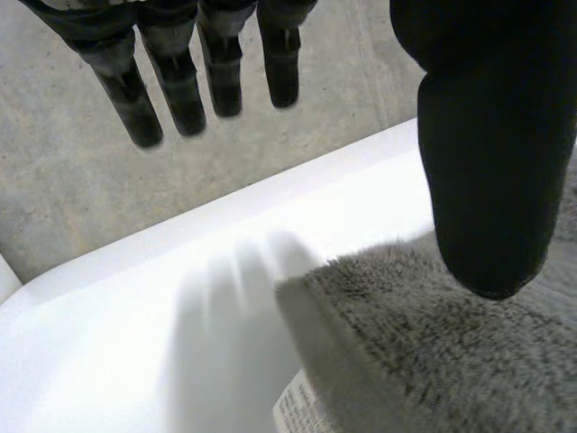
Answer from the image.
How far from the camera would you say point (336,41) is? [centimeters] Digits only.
50
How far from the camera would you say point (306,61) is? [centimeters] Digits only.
50
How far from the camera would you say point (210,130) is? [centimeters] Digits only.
49
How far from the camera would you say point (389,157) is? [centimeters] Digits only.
40
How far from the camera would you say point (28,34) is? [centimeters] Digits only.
42
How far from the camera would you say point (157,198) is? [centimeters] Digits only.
50
